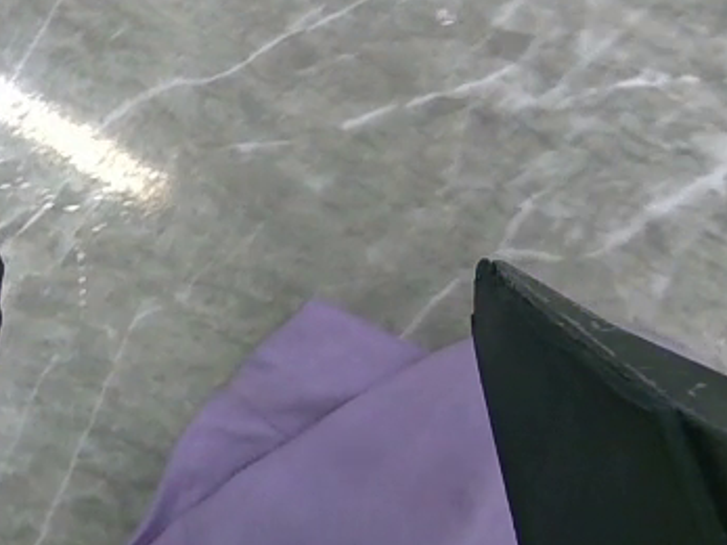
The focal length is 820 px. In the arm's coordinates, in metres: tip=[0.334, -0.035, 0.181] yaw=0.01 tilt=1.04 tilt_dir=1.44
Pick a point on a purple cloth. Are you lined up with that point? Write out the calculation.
Purple cloth: pixel (323, 533)
Where the gripper would land if lowered vertically: (147, 282)
Gap right in the picture ~ 0.070 m
Gap up in the picture ~ -0.095 m
Picture right, in the arm's axes = (cos(yaw), sin(yaw)) = (cos(0.01), sin(0.01)) = (1.000, 0.010)
Picture up, in the arm's axes = (-sin(yaw), cos(yaw)) = (-0.010, 1.000)
Move = gap right * picture right + gap up * picture up = 0.070 * (1.000, 0.010) + (-0.095) * (-0.010, 1.000) = (0.071, -0.094) m
Target = tip + move = (0.334, -0.035) + (0.071, -0.094) = (0.405, -0.129) m
Distance to move = sqrt(0.071**2 + (-0.094)**2) = 0.118 m
Lined up (within 0.02 m)? 0.118 >= 0.02, so no
